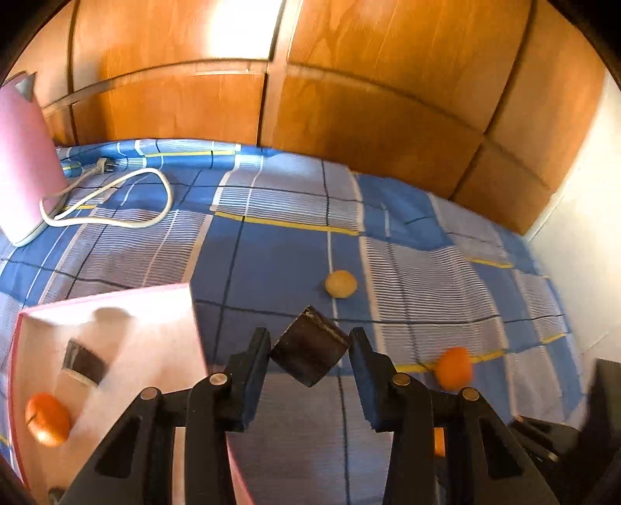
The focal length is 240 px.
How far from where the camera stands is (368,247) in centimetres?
26.5

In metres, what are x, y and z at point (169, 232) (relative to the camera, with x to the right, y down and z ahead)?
(-0.143, -0.039, 0.215)

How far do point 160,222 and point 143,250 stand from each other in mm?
39

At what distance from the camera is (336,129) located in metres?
0.318

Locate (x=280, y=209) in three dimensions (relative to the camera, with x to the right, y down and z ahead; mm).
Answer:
(-32, -70, 266)

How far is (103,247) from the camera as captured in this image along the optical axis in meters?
0.185

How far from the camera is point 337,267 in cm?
24.0

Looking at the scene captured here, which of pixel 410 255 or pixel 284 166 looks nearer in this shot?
pixel 410 255

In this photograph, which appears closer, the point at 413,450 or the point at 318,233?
the point at 413,450

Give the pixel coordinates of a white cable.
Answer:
[117,206]

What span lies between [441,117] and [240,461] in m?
0.494

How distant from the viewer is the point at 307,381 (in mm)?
111

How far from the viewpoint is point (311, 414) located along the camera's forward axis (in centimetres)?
14.5

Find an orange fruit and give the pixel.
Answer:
(47, 420)

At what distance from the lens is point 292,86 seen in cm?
26.3

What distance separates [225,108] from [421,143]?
32.0 centimetres

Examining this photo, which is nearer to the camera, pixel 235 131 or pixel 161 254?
pixel 161 254

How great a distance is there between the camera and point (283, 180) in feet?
0.977

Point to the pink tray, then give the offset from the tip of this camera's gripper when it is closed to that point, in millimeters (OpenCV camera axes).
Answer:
(117, 334), offset (-149, 15, 7)

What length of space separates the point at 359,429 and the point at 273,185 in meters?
0.276
